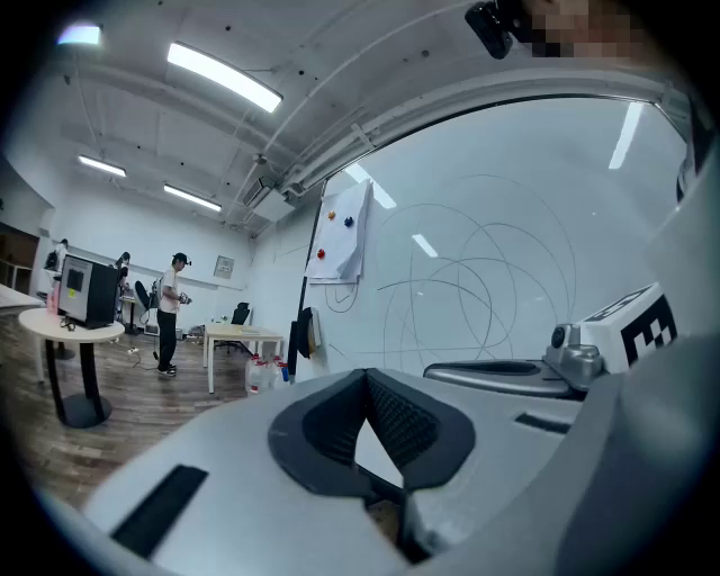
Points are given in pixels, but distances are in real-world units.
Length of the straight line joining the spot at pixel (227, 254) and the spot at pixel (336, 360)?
4.852 metres
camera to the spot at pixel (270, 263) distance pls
3.203 metres
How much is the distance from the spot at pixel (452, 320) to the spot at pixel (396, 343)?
0.113 metres
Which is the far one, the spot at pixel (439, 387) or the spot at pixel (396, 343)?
the spot at pixel (396, 343)
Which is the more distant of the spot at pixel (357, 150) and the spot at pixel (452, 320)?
the spot at pixel (357, 150)
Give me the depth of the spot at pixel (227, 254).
3.707 metres
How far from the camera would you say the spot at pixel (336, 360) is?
0.396 metres
